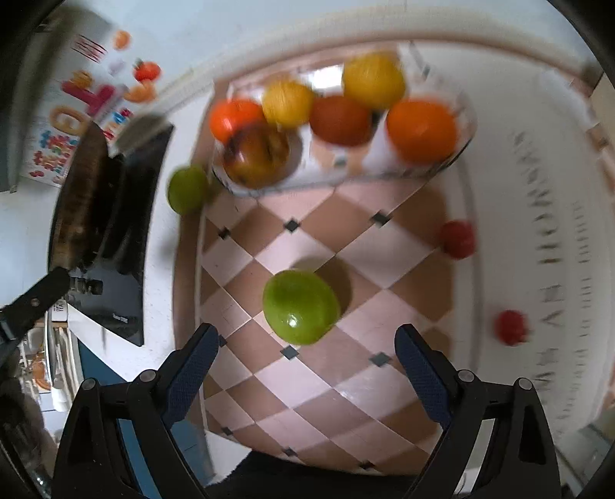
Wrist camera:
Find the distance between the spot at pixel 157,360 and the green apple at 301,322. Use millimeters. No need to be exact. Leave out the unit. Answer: 271
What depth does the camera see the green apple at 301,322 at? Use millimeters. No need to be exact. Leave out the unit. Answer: 161
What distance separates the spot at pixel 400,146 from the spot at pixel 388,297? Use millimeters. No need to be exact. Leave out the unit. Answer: 122
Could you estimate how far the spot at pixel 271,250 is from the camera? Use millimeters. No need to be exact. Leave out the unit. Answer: 232
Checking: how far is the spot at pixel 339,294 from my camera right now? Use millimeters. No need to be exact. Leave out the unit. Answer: 203
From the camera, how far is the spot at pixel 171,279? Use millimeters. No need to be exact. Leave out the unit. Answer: 285
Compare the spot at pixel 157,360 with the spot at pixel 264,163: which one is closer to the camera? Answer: spot at pixel 264,163
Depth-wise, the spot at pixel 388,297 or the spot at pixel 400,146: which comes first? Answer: spot at pixel 400,146
